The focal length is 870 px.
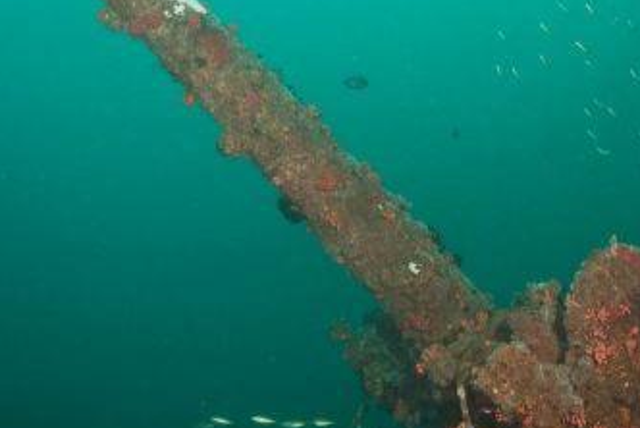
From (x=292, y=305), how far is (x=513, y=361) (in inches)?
2850

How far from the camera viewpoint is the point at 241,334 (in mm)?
71281

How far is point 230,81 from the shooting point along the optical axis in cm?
655

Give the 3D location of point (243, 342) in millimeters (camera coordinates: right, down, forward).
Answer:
(-6137, 10366, 68937)

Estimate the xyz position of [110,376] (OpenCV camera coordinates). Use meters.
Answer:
(-13.56, 10.58, 55.18)

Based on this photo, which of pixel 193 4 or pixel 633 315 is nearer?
pixel 633 315

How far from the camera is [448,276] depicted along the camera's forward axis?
6328 millimetres

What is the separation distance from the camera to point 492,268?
257 feet

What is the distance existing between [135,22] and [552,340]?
3.83m

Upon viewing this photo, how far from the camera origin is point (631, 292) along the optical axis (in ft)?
17.8

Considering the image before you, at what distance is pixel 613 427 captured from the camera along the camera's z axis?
16.3ft

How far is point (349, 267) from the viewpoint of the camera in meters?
6.37

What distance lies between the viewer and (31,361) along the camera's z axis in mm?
57339

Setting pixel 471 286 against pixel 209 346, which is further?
pixel 209 346

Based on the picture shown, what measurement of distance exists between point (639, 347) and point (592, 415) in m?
0.65

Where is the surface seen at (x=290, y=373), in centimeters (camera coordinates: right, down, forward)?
(-206, 1098, 5881)

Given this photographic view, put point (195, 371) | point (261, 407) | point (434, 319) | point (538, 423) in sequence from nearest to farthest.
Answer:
point (538, 423)
point (434, 319)
point (261, 407)
point (195, 371)

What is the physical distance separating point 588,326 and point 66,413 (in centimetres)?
3860

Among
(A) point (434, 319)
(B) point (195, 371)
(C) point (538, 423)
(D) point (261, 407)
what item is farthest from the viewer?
(B) point (195, 371)

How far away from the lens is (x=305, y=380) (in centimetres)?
5458

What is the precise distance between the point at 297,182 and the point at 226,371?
54295mm

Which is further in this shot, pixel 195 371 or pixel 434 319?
pixel 195 371

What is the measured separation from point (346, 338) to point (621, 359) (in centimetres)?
267
